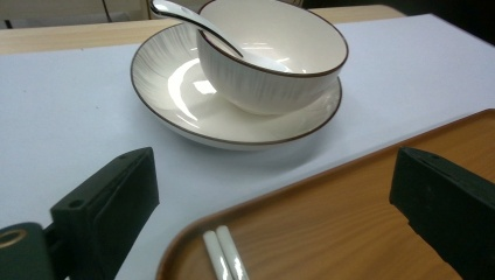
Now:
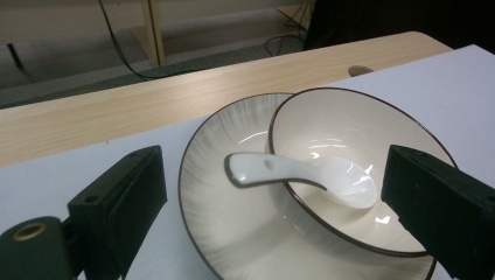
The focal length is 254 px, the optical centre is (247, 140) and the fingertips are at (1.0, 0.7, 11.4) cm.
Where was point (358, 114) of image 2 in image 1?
[281, 20]
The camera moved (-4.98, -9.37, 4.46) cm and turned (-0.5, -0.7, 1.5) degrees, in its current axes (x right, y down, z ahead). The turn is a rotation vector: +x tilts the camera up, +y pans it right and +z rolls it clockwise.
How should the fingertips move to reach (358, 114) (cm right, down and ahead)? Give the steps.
Same point in image 1: (281, 20)
Lens distortion: small
Without the rotation = (281, 20) rotated by (0.5, 0.7, -1.5) degrees = (281, 16)
Disparity in y = 16 − 114 = -98 px
Pixels from centre = 16 − 140 = -124 px
Depth = (focal length × move down − pixels from centre × move ahead) / disparity = (254 × (-9.37) − (-124) × 4.46) / (-98) = (-2379.98 − (-553.04)) / (-98) = -1826.94 / (-98) = 18.6 cm
Right of the camera = (x − centre x) × depth / focal length = (358 − 247) × 18.6 / 254 = 8.1 cm
Down from the camera = (y − centre y) × depth / focal length = (114 − 140) × 18.6 / 254 = -1.9 cm
From the fingertips = (right, down, depth) − fingertips = (8.1, -1.9, 18.6) − (1.0, 0.7, 11.4) = (7.1, -2.6, 7.2) cm
Between the fingers? no
